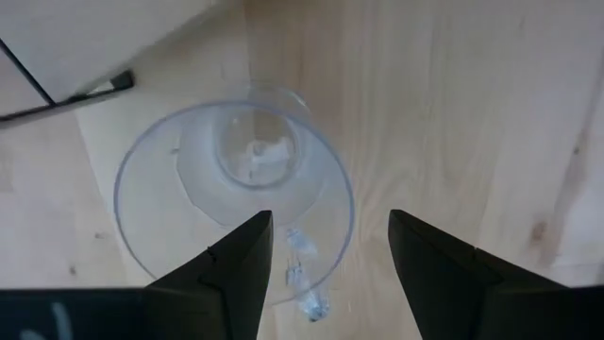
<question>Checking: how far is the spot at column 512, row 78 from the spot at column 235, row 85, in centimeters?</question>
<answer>14.9 cm or so.</answer>
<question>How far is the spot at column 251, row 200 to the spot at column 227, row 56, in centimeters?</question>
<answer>Straight line: 8.0 cm.</answer>
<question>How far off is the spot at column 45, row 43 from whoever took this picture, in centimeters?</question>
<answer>It's about 10.7 cm away.</answer>
